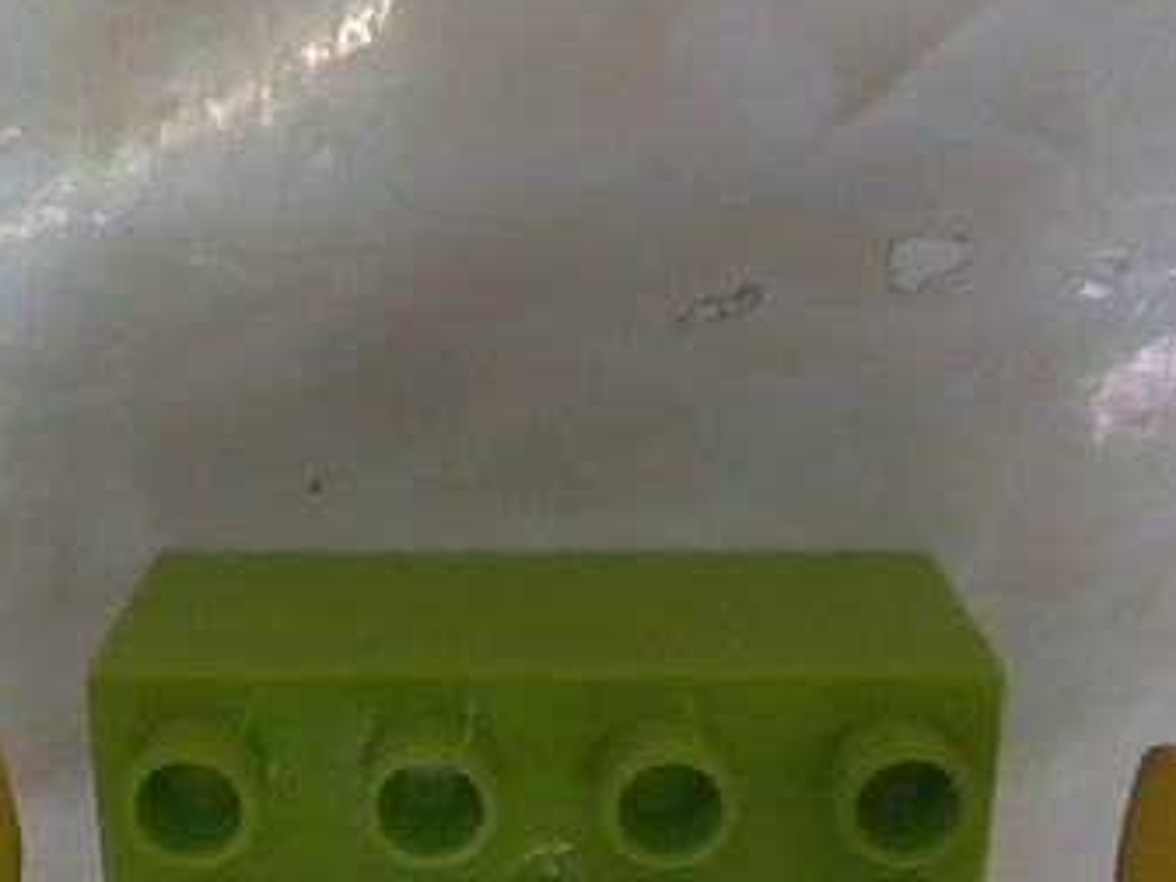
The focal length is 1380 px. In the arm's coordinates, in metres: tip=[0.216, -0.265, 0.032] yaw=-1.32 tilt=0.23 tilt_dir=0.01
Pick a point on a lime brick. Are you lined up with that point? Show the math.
Lime brick: at (547, 663)
Going straight down, the gripper lands at: (567, 788)
Error right in the picture ≈ -0.002 m
Error up in the picture ≈ 0.010 m
Picture right, in the arm's axes = (cos(yaw), sin(yaw)) = (cos(-1.32), sin(-1.32)) = (0.248, -0.969)
Picture up, in the arm's axes = (-sin(yaw), cos(yaw)) = (0.969, 0.248)
Move = error right × picture right + error up × picture up = -0.002 × (0.248, -0.969) + 0.010 × (0.969, 0.248) = (0.009, 0.004) m
Goal = tip + move = (0.216, -0.265) + (0.009, 0.004) = (0.225, -0.261) m
Distance to move = √(0.009² + 0.004²) = 0.010 m
Lined up (within 0.02 m)? 0.010 < 0.02, so yes
